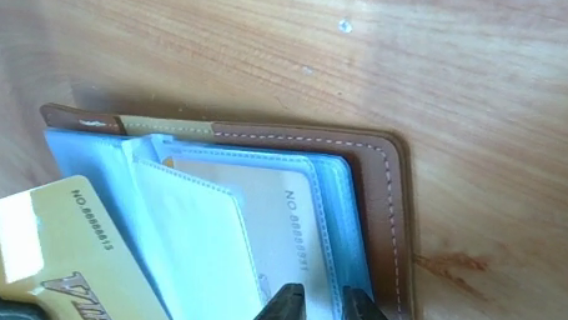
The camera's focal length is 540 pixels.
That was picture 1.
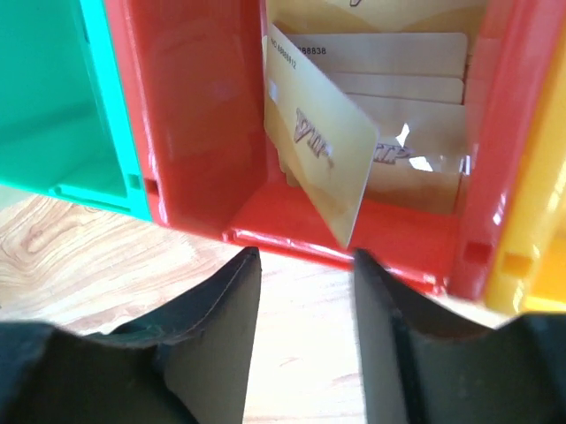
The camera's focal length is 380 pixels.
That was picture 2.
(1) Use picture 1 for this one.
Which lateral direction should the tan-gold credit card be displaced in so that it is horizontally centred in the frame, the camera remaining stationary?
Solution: Right
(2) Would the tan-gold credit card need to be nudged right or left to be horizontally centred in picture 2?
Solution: Left
